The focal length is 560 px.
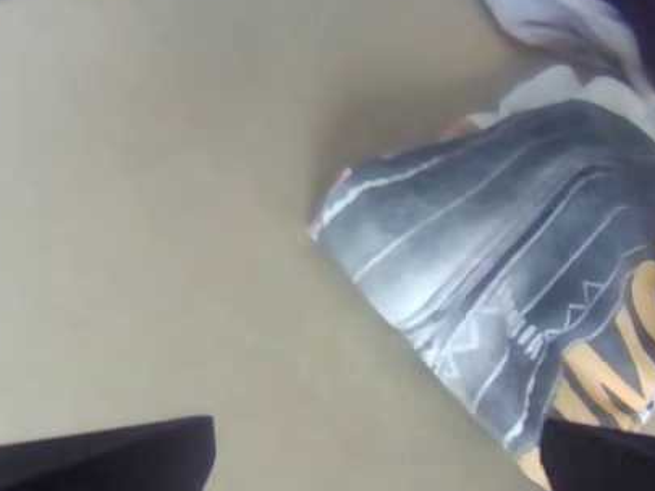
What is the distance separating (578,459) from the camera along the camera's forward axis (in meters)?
0.09

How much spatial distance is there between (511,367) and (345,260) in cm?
8.7

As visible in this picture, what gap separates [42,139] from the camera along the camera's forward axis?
9.70 inches

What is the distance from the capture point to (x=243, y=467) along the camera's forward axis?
207 mm

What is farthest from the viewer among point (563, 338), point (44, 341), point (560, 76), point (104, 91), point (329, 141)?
point (560, 76)

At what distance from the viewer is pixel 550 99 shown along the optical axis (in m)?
0.43

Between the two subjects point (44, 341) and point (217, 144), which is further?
point (217, 144)

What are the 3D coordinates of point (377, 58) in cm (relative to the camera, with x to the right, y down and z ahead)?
(3.3, -13.0, 37.0)

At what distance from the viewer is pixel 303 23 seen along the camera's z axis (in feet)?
1.19

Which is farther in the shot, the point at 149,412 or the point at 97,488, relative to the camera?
the point at 149,412

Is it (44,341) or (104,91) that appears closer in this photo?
(44,341)

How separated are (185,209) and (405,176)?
4.05 inches

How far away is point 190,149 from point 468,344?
0.17 m

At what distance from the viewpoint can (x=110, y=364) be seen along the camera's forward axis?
0.21m

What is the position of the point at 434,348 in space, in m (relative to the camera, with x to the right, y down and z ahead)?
(0.045, 0.044, 0.232)

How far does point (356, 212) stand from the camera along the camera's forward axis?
0.794 ft

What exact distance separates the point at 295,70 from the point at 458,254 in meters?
0.17

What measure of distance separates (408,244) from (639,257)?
0.430 feet

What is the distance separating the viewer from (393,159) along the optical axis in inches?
10.17

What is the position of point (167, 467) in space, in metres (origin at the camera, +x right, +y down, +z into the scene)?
(-0.028, 0.037, 0.087)

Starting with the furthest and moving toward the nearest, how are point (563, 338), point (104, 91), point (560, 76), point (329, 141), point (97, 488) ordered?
point (560, 76) > point (329, 141) > point (104, 91) > point (563, 338) > point (97, 488)

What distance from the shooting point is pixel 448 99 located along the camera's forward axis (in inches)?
14.85

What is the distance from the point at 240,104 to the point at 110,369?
16.3 cm
